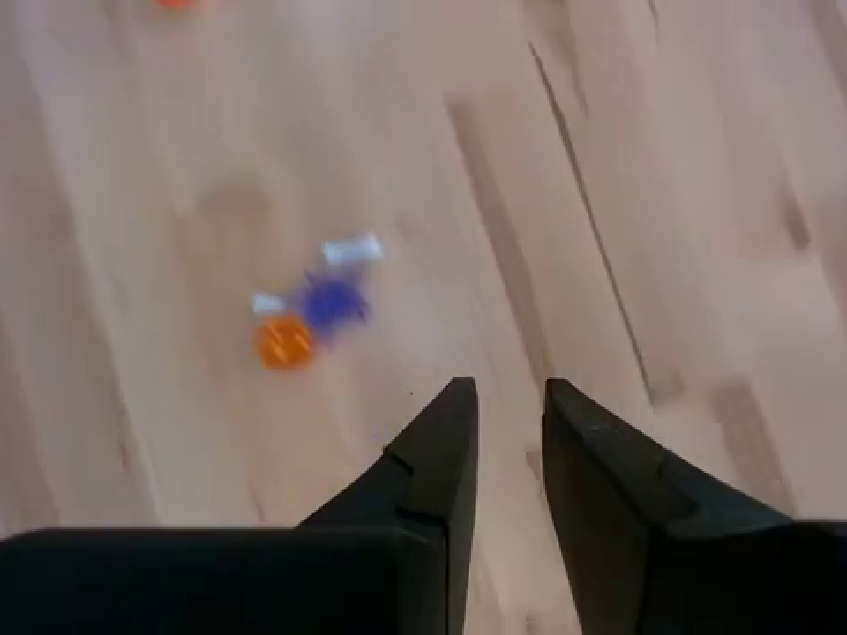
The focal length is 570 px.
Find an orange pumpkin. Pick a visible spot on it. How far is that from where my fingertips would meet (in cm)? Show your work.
Where the fingertips would meet: at (519, 410), depth: about 10.9 cm
Orange pumpkin: at (286, 343), depth: about 24.4 cm
Forward = object depth - fingertip depth = 24.4 - 10.9 = 13.5 cm
Right of the fingertips: about -8.6 cm
Down from the fingertips: about -0.6 cm
Straight-line distance = sqrt(forward^2 + right^2 + down^2) = sqrt(13.5^2 + (-8.6)^2 + (-0.6)^2) = 16.0 cm
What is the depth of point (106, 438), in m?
0.254
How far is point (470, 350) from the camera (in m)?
0.248
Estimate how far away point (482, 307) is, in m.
0.248
